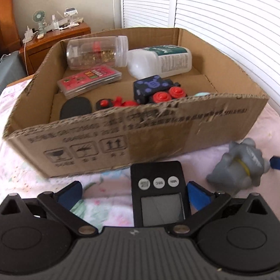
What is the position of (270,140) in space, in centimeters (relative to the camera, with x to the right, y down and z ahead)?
(19.9, -0.1, 18.5)

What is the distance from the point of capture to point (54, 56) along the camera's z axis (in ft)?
0.700

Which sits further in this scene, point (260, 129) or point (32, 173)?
point (260, 129)

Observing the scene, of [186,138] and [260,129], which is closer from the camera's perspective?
[186,138]

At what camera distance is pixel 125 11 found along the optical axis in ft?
3.263

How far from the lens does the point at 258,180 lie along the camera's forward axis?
0.427ft

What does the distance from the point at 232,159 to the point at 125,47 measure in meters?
0.203

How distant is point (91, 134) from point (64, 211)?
5.8cm

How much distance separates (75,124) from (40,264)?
0.278 feet

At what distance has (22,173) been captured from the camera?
15.3 centimetres

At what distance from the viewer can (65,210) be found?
0.232 ft

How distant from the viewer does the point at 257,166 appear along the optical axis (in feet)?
0.407

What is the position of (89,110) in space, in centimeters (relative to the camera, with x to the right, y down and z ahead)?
(-5.7, -3.4, 17.4)

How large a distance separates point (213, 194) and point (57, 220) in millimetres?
96

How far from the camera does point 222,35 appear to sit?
0.394 meters

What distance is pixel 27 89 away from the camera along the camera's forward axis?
0.445ft
